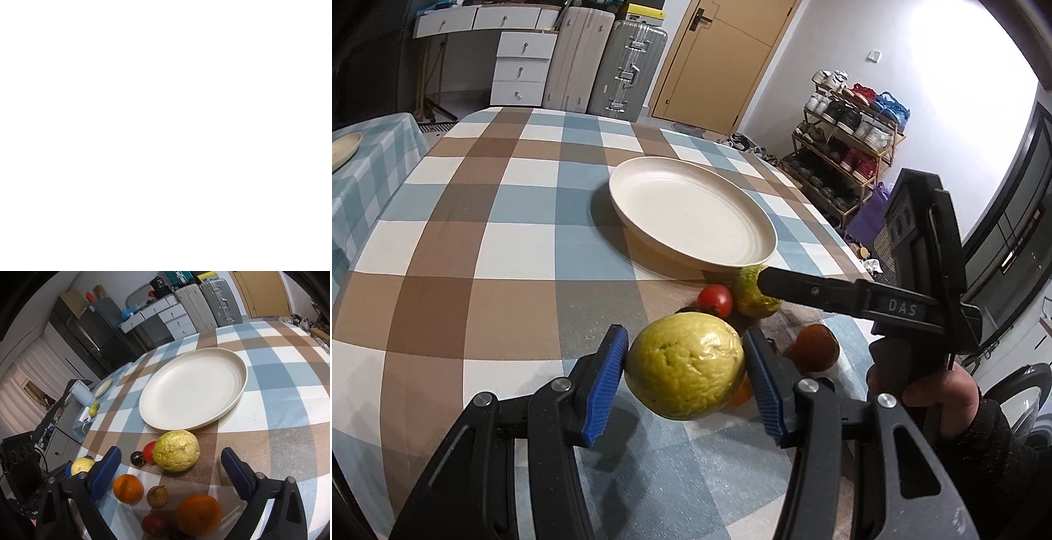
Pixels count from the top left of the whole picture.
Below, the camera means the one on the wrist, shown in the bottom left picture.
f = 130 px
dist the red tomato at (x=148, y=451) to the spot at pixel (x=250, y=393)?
about 16.4 cm
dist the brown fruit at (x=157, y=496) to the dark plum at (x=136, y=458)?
about 6.5 cm
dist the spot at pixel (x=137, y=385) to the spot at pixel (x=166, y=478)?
about 28.4 cm
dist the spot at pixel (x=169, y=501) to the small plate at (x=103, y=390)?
about 92.3 cm
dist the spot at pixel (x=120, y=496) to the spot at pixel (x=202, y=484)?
about 10.0 cm
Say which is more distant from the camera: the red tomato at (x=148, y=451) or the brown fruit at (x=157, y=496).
the red tomato
